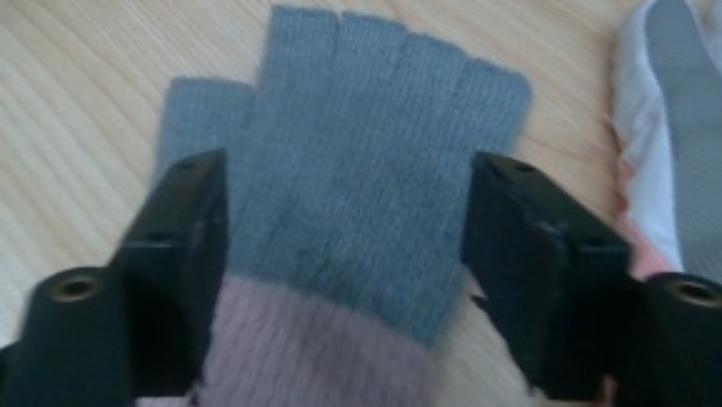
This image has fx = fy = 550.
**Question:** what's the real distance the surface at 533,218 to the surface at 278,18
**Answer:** about 139 mm

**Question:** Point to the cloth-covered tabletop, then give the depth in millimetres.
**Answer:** not in frame

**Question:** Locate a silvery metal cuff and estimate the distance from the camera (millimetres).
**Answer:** silvery metal cuff not found

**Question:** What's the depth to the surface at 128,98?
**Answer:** about 176 mm

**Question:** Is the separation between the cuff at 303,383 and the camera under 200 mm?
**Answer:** yes

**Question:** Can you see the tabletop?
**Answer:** yes

